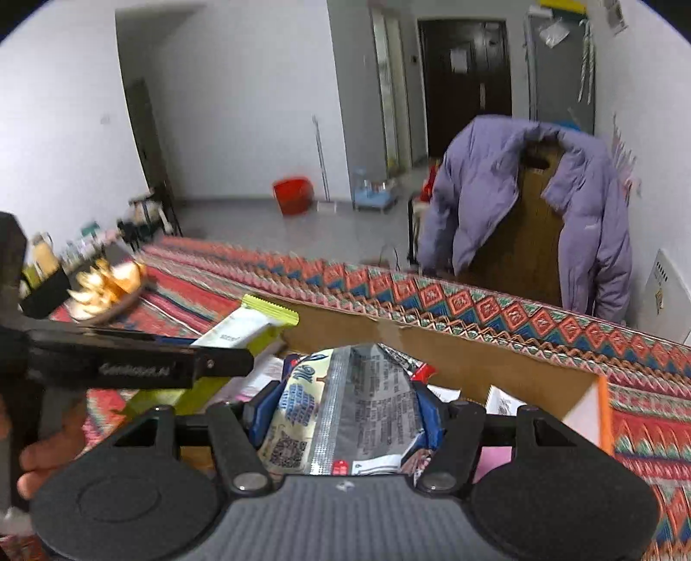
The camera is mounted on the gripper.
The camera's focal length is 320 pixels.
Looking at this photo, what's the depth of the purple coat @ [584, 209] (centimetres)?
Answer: 65.3cm
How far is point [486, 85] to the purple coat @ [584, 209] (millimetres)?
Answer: 3773mm
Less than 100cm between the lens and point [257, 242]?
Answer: no
